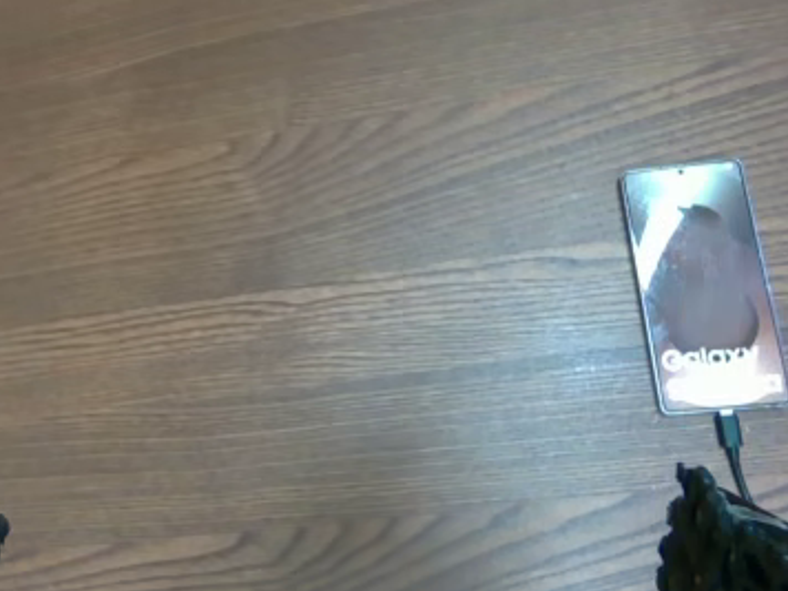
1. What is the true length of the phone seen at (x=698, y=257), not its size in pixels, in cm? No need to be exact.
16 centimeters.
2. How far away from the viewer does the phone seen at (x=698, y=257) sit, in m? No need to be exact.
0.48 meters.
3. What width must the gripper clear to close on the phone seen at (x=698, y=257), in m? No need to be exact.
0.08 meters.
